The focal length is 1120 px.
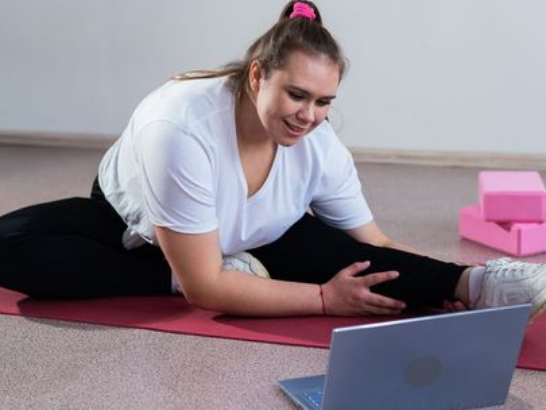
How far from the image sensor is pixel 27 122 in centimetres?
426

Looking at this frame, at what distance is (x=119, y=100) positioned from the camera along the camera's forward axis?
4086mm

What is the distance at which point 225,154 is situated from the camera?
6.79ft

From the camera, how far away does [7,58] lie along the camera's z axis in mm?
4202

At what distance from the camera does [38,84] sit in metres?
4.18

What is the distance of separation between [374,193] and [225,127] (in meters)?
1.39

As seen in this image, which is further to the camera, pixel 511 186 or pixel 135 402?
pixel 511 186

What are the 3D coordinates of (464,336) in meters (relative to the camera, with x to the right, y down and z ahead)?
(0.29, 0.20, 1.67)

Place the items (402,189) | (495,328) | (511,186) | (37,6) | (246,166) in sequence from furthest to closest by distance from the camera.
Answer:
(37,6) → (402,189) → (511,186) → (246,166) → (495,328)

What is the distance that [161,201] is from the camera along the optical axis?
201 cm

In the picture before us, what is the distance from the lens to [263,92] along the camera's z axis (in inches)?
77.8

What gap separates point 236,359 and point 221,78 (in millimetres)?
533

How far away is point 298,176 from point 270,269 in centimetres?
24

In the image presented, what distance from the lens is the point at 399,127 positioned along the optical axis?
381cm

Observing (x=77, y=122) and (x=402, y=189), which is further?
(x=77, y=122)

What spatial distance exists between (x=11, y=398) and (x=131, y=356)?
0.25m

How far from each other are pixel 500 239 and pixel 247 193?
0.85 meters

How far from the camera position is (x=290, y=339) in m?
2.06

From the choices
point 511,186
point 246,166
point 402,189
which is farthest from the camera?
point 402,189

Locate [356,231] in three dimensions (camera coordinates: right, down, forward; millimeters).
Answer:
(176, 55, 2352)

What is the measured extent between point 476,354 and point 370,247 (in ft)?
1.87

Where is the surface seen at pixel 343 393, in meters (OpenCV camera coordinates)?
(0.10, 0.28, 1.66)

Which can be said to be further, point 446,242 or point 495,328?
point 446,242
